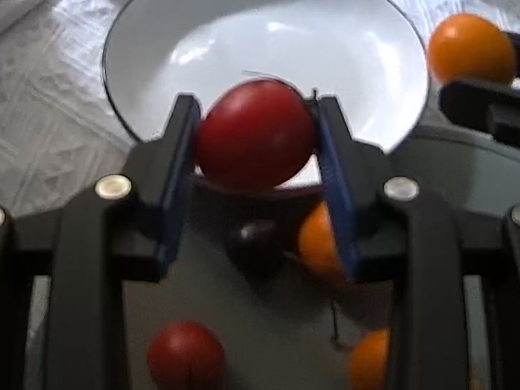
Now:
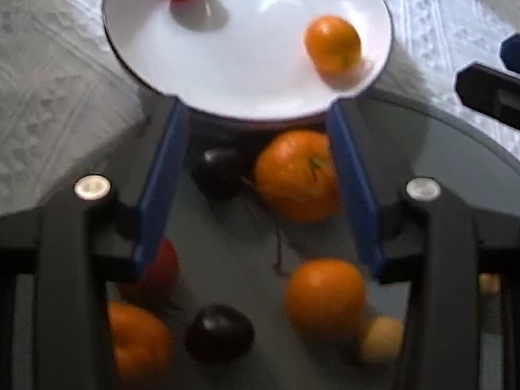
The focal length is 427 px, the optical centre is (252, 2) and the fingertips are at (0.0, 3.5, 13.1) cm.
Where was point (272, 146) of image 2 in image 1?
[315, 214]
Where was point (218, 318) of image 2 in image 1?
out of view
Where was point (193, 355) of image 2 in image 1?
out of view
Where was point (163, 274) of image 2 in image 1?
[209, 366]
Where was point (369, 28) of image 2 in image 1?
[401, 59]
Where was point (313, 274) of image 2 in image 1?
[377, 344]
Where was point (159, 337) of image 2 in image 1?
out of view
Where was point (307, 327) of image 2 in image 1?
out of view
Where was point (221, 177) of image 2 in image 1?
[260, 251]
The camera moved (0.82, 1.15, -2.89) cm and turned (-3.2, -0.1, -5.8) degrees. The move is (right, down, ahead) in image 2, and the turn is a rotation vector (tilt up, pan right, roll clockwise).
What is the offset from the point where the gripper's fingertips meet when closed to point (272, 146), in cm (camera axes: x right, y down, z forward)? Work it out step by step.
Match in image 1: (315, 214)
Lens distortion: too large to triangulate
Depth by eye ≈ 18.4 cm
Right of the camera ≈ 0.9 cm
Down from the camera ≈ 6.5 cm
From the fingertips = (right, down, depth) - fingertips = (0.9, 6.5, 18.4) - (0.0, 3.5, 13.1) = (0.9, 3.0, 5.3) cm
Between the fingers? no
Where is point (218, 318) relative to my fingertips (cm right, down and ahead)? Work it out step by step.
Match in image 1: out of view, so can't triangulate
Depth by eye ≈ 12.7 cm
Right of the camera ≈ -1.3 cm
Down from the camera ≈ 11.9 cm
From the fingertips = (right, down, depth) - fingertips = (-1.3, 11.9, 12.7) - (0.0, 3.5, 13.1) = (-1.3, 8.4, -0.4) cm
Between the fingers? no
